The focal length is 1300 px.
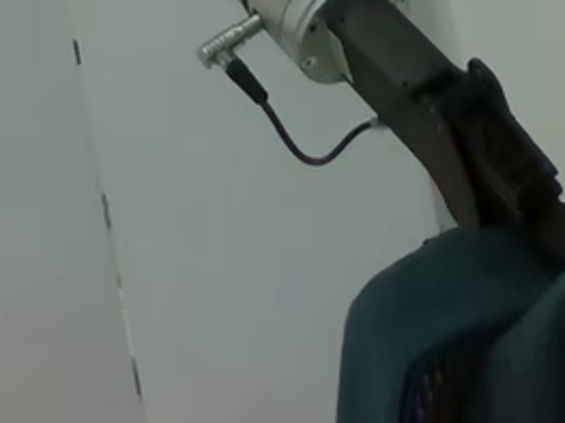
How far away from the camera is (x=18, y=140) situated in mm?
1484

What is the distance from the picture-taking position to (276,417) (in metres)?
1.52

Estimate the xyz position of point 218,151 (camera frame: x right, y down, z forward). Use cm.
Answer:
(-7.3, -6.8, 147.5)

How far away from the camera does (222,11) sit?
1.45 meters

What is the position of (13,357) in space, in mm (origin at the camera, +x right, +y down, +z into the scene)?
(-306, 165, 1508)

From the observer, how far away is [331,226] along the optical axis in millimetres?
1482

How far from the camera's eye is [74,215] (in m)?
1.50

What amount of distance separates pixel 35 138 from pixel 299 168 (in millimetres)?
304

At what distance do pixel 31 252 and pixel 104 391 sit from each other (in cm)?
18.2

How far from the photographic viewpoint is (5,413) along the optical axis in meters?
1.51

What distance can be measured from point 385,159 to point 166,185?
9.90 inches

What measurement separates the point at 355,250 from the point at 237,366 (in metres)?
0.19

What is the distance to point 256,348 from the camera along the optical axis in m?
1.51

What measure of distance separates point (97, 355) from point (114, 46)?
357 mm

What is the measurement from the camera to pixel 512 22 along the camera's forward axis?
118.6cm

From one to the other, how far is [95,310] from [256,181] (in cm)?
24.0

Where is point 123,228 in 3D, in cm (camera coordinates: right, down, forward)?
(-18.2, 1.9, 149.3)

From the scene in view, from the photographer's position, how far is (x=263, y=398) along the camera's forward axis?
151.5 cm
